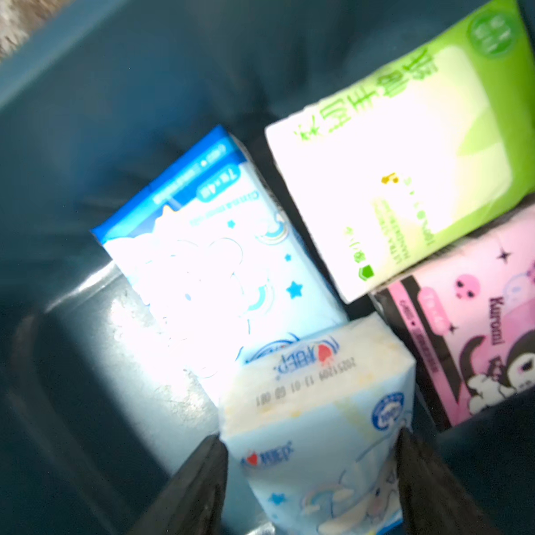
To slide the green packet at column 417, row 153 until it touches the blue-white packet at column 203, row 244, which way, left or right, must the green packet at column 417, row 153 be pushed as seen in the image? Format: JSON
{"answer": "left"}
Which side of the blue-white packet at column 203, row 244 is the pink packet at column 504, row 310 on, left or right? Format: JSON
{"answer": "right"}
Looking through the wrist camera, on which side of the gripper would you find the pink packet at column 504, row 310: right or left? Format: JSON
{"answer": "right"}
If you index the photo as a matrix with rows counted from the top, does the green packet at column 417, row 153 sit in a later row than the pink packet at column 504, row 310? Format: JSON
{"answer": "no"}
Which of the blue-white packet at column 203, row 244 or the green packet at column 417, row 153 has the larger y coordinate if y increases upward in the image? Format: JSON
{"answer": "the green packet"}
